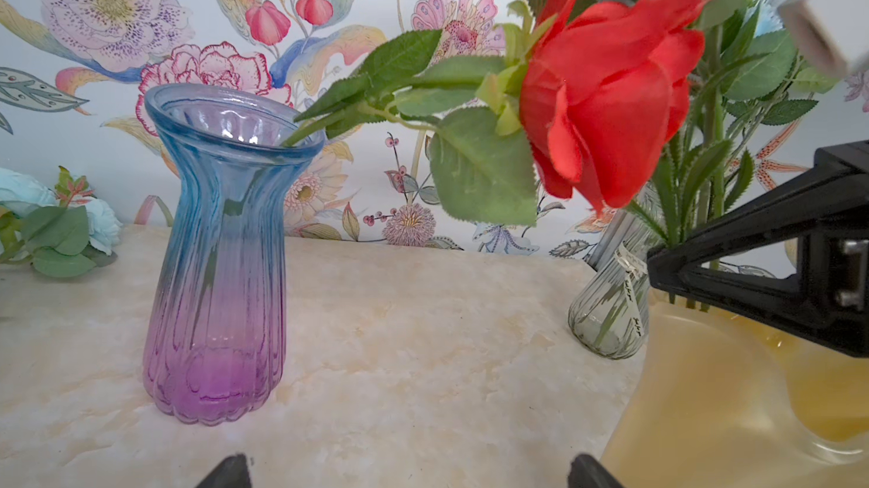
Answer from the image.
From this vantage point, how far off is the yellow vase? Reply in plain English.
Around 15.3 cm.
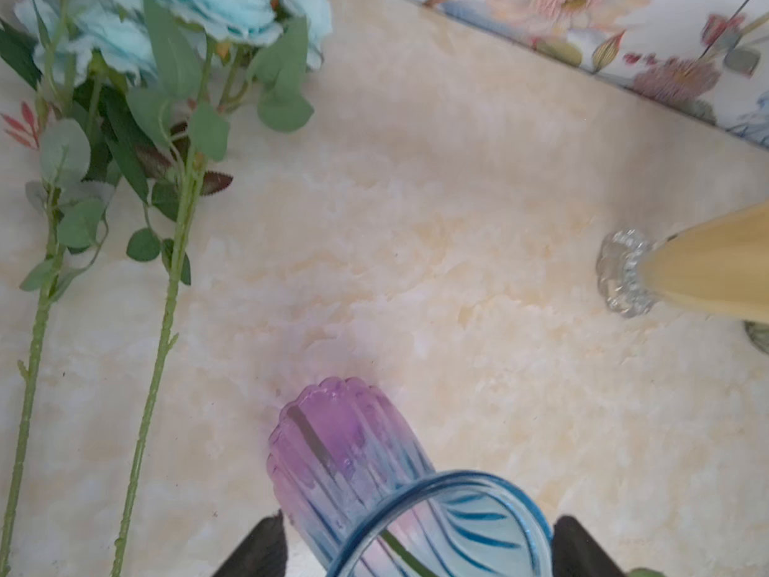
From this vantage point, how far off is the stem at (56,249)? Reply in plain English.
Around 24.7 cm.
